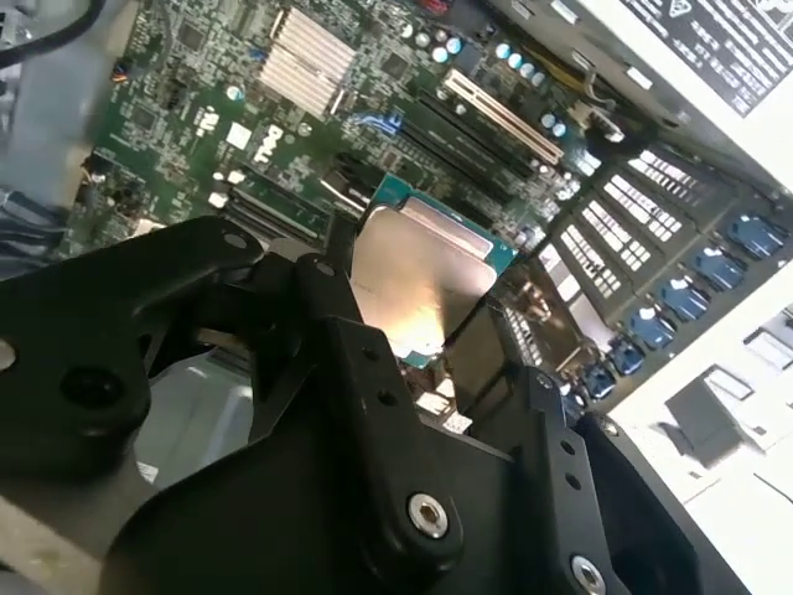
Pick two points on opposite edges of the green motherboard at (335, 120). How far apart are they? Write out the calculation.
Actual size ≈ 29.1 cm
Endpoints: (102, 127), (568, 114)
Apparent size = √((568 - 102)² + (127 - 114)²) = 466 px
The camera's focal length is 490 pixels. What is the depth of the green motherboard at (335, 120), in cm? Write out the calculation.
Depth = focal length × actual size / apparent size = 490 × 29.1 / 466 = 30.6 cm
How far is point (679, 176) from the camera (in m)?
0.259
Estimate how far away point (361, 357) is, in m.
0.084
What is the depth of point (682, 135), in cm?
22.8
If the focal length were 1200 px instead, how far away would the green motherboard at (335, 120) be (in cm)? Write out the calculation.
Depth = focal length × actual size / apparent size = 1200 × 29.1 / 466 = 74.9 cm
